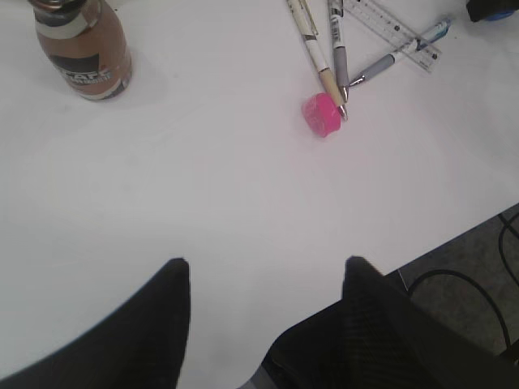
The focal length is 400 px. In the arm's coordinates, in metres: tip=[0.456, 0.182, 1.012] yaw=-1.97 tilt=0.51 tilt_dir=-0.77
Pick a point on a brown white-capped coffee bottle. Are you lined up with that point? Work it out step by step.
Brown white-capped coffee bottle: pixel (82, 44)
Spot straight below the gripper: (210, 242)
Offset right in the image ≈ -0.093 m
Offset up in the image ≈ 0.133 m
Image right, in the arm's axes = (cos(yaw), sin(yaw)) = (cos(-1.97), sin(-1.97)) = (-0.389, -0.921)
Image up, in the arm's axes = (-sin(yaw), cos(yaw)) = (0.921, -0.389)
Move = offset right · image right + offset up · image up = -0.093 · (-0.389, -0.921) + 0.133 · (0.921, -0.389) = (0.159, 0.034) m
Goal = tip + move = (0.456, 0.182) + (0.159, 0.034) = (0.615, 0.216) m
Distance to move = √(0.159² + 0.034²) = 0.163 m
Lined up (within 0.02 m)? 0.163 ≥ 0.02, so no
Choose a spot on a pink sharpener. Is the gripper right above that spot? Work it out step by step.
Pink sharpener: pixel (323, 115)
Spot straight below the gripper: (210, 242)
Offset right in the image ≈ 0.097 m
Offset up in the image ≈ 0.116 m
Image right, in the arm's axes = (cos(yaw), sin(yaw)) = (cos(-1.97), sin(-1.97)) = (-0.389, -0.921)
Image up, in the arm's axes = (-sin(yaw), cos(yaw)) = (0.921, -0.389)
Move = offset right · image right + offset up · image up = 0.097 · (-0.389, -0.921) + 0.116 · (0.921, -0.389) = (0.069, -0.134) m
Goal = tip + move = (0.456, 0.182) + (0.069, -0.134) = (0.525, 0.048) m
Distance to move = √(0.069² + (-0.134)²) = 0.151 m
Lined up (within 0.02 m)? 0.151 ≥ 0.02, so no
